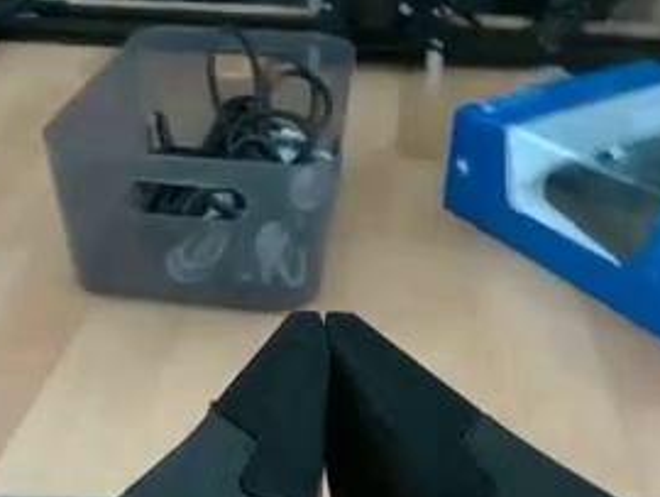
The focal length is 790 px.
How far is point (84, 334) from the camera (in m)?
0.368
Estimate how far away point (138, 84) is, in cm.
48.1
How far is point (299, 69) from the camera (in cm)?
49.4
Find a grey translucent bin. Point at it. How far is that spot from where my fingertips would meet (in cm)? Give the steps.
Where the fingertips would meet: at (322, 348), depth ≈ 11.0 cm
Grey translucent bin: at (238, 260), depth ≈ 36.5 cm
Forward = object depth - fingertip depth = 36.5 - 11.0 = 25.5 cm
Right of the fingertips ≈ -1.5 cm
Down from the fingertips ≈ 0.4 cm
Straight-line distance = √(forward² + right² + down²) = √(25.5² + (-1.5)² + 0.4²) = 25.5 cm
